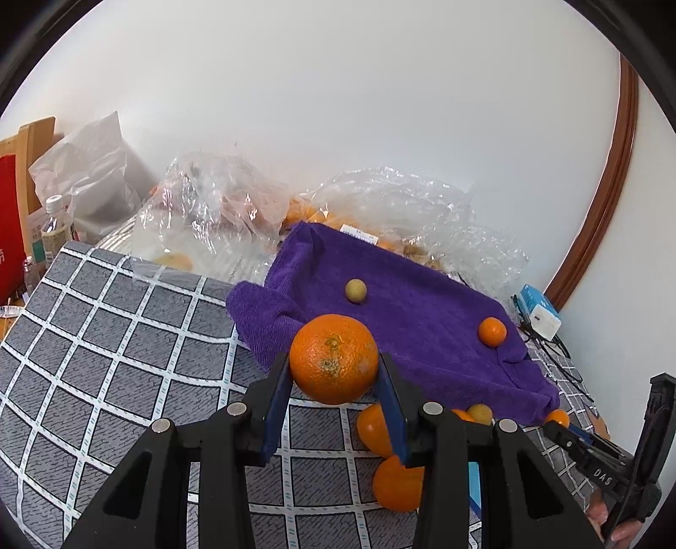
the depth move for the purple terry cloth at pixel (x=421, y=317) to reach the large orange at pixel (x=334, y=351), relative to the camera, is closer
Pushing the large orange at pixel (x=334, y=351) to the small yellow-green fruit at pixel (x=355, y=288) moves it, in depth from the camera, farther
